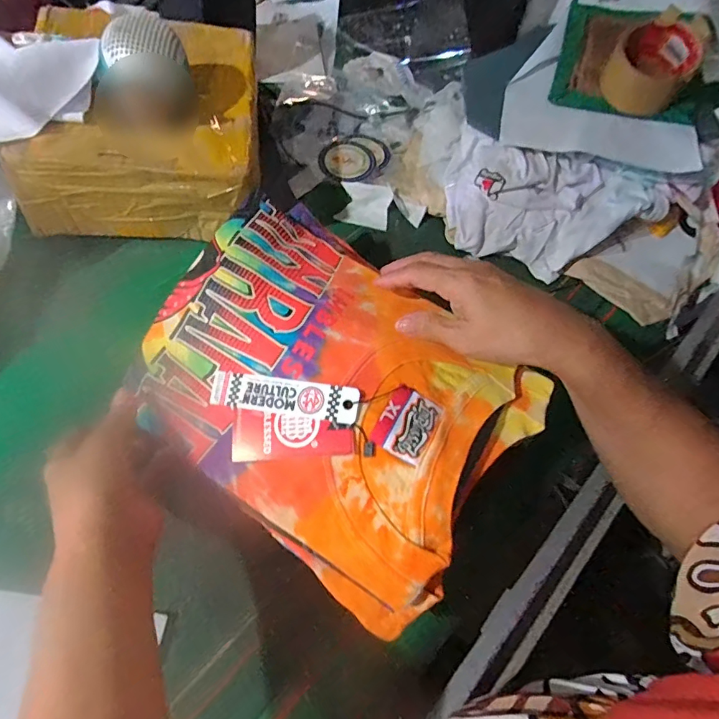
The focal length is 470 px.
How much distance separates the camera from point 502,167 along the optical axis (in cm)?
54.3

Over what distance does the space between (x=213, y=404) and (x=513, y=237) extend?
1.286 feet

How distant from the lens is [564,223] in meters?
0.55

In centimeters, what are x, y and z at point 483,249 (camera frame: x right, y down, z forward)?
(14.4, -12.8, 55.8)

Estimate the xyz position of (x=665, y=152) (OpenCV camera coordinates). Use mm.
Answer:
(342, -231, 540)

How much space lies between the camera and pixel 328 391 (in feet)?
1.11

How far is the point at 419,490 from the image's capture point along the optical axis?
321mm

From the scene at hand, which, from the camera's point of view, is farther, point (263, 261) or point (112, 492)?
point (263, 261)

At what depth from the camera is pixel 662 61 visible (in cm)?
55.3

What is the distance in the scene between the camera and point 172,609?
35.5 centimetres

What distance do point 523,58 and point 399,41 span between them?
0.17 meters

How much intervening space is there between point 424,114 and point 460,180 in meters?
0.13

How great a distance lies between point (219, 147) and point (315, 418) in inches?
11.21

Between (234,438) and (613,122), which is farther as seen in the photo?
(613,122)

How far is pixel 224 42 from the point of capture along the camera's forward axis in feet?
1.67

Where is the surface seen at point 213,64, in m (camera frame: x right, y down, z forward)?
(-0.158, -0.318, 0.507)

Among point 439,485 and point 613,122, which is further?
point 613,122

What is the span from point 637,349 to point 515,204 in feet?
0.74

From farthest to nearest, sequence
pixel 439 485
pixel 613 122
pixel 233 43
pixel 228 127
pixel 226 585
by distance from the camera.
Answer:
pixel 613 122, pixel 233 43, pixel 228 127, pixel 226 585, pixel 439 485

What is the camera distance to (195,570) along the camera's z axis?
1.221 feet

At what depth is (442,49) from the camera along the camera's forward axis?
65.4 cm

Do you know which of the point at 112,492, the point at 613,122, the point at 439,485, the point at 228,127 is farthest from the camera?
the point at 613,122

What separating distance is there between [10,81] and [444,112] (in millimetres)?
464
